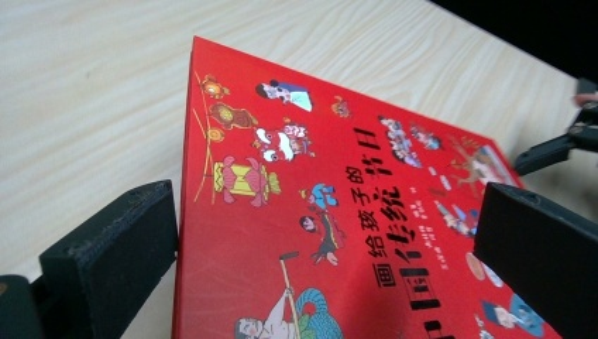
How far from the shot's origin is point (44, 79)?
213 millimetres

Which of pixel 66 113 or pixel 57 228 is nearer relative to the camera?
pixel 57 228

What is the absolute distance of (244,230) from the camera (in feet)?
0.299

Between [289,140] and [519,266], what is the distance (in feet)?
0.287

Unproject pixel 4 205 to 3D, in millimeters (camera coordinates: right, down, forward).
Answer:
(-155, 19, 160)

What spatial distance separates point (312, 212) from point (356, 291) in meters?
0.029

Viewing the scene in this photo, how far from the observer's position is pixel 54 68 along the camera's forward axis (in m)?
0.221

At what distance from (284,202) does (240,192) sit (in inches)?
0.59

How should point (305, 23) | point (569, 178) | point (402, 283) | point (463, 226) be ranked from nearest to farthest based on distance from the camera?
1. point (402, 283)
2. point (463, 226)
3. point (569, 178)
4. point (305, 23)

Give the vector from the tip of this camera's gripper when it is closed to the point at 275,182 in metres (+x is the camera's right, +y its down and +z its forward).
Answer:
(-0.018, -0.003, -0.007)

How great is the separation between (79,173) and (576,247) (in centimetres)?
21.9

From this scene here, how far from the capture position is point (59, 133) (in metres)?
0.191

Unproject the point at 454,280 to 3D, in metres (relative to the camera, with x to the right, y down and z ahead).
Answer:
(0.061, 0.043, 0.119)

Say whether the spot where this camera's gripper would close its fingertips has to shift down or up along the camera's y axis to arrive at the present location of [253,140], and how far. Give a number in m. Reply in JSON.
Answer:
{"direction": "up", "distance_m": 0.019}

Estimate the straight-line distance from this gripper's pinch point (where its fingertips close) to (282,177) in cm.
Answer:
1.6

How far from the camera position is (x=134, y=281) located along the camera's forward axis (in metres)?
0.066

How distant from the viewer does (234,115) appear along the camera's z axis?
0.401 ft

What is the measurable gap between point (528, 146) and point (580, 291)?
0.884ft

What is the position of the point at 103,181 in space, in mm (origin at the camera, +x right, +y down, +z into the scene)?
(-114, 7, 178)

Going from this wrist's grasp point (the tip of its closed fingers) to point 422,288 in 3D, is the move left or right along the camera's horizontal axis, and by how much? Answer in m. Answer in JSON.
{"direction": "right", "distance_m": 0.033}

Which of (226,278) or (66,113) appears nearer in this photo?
(226,278)

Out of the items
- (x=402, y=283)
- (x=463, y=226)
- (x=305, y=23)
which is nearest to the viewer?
(x=402, y=283)

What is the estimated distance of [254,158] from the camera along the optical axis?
110mm

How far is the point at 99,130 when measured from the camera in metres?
0.198

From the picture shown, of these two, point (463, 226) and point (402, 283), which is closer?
point (402, 283)

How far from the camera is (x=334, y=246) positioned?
0.332ft

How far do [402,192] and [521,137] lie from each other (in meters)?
0.214
